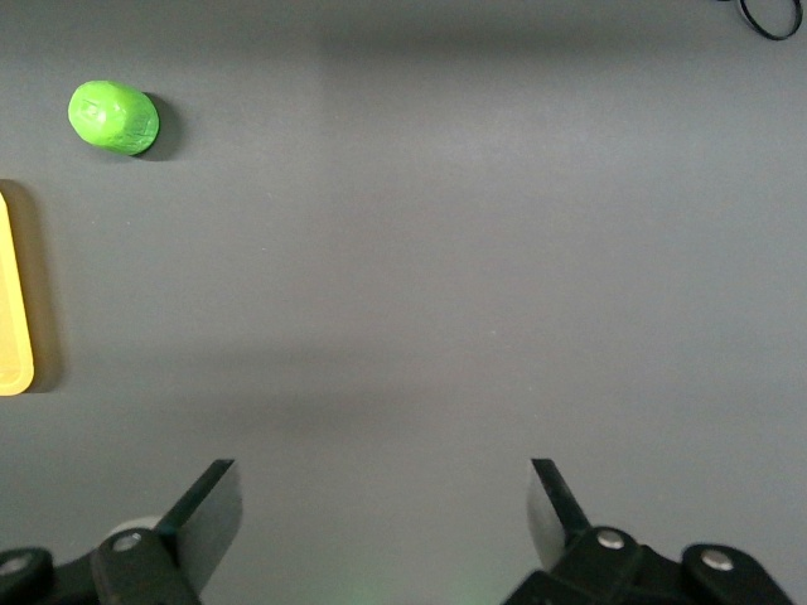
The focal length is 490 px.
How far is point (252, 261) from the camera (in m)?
0.581
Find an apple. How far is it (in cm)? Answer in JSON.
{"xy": [114, 116], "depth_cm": 49.4}
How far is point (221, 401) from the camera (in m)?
0.615
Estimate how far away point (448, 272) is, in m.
0.580
